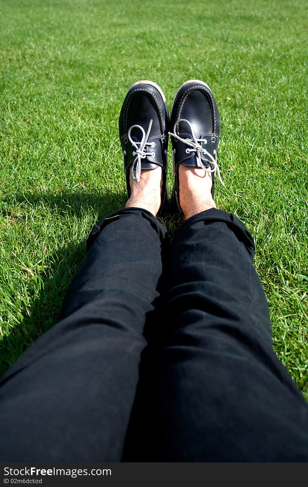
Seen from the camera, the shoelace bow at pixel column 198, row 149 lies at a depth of 97.6 centimeters.
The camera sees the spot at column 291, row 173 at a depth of 106.0 centimeters.
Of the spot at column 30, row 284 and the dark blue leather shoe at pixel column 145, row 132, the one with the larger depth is the dark blue leather shoe at pixel column 145, row 132.
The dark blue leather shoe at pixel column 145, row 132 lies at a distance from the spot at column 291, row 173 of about 35.4 centimeters.
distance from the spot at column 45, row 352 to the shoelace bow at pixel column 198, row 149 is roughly 58.0 centimeters
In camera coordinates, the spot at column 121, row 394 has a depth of 54.5 centimeters.
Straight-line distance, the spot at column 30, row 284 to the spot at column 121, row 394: 33.2 centimeters.
